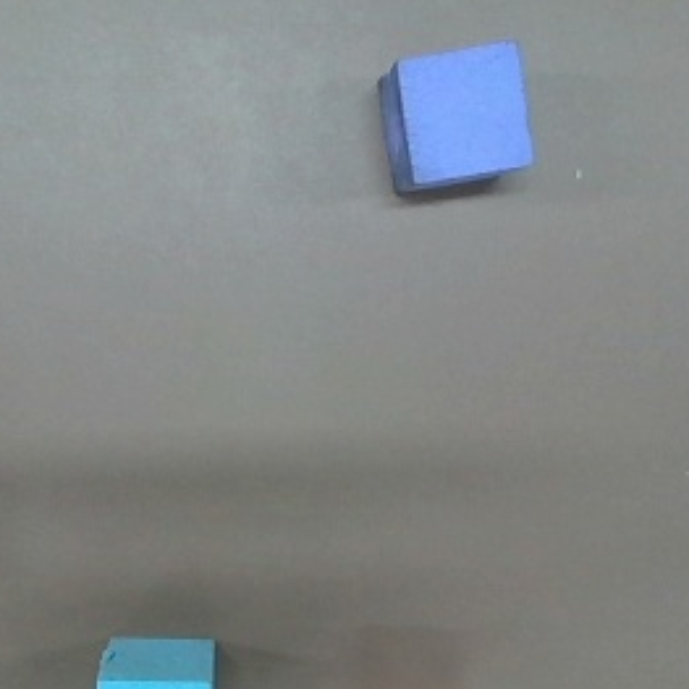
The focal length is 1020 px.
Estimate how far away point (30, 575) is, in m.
0.569
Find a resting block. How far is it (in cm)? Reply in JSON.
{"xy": [153, 682], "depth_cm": 51.3}
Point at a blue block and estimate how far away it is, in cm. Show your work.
Location: (454, 106)
Opposite edges: (386, 129), (526, 104)
Apparent size = sqrt((526 - 386)^2 + (129 - 104)^2) = 142 px
Real size ≈ 6.7 cm
Depth = focal length * real size / apparent size = 1020 * 6.7 / 142 = 48.1 cm
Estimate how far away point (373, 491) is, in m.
0.567
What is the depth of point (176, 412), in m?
0.556
